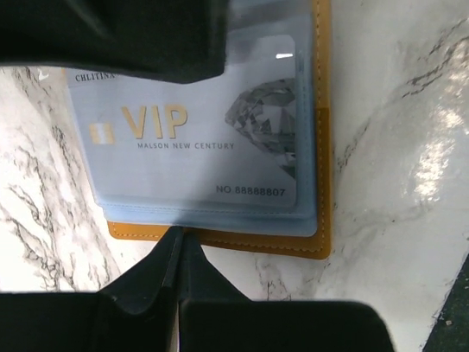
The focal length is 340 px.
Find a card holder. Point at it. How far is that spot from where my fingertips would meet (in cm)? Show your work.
Where the fingertips would meet: pixel (180, 240), depth ≈ 14.9 cm
Card holder: pixel (222, 156), depth ≈ 12.0 cm
Forward = object depth − fingertip depth = 12.0 − 14.9 = -2.9 cm
Right of the fingertips ≈ 1.6 cm
Down from the fingertips ≈ -3.3 cm
Total distance = √(forward² + right² + down²) = √((-2.9)² + 1.6² + (-3.3)²) = 4.7 cm
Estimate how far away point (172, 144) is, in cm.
12.5
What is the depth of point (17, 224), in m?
0.21
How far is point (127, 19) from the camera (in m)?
0.06
